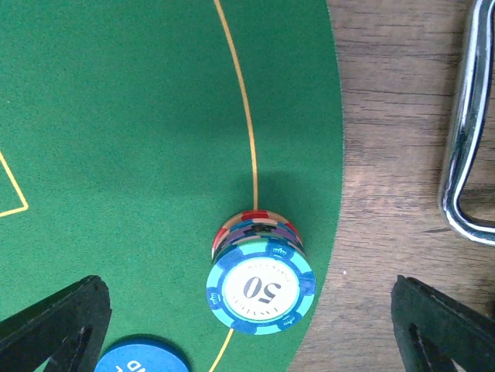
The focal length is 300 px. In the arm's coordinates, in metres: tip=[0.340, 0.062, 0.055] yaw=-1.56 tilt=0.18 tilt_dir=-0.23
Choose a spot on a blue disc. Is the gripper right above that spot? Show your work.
Blue disc: pixel (261, 280)
Where the gripper would land: (249, 274)
Gap right in the image ≈ 0.004 m
Gap up in the image ≈ -0.003 m
Image right, in the arm's axes = (cos(yaw), sin(yaw)) = (cos(-1.56), sin(-1.56)) = (0.011, -1.000)
Image up, in the arm's axes = (-sin(yaw), cos(yaw)) = (1.000, 0.011)
Move = gap right × image right + gap up × image up = 0.004 × (0.011, -1.000) + (-0.003) × (1.000, 0.011) = (-0.003, -0.004) m
Target = tip + move = (0.340, 0.062) + (-0.003, -0.004) = (0.337, 0.058) m
Length of the move = √((-0.003)² + (-0.004)²) = 0.005 m
Lined up (within 0.02 m)? 0.005 < 0.02, so yes
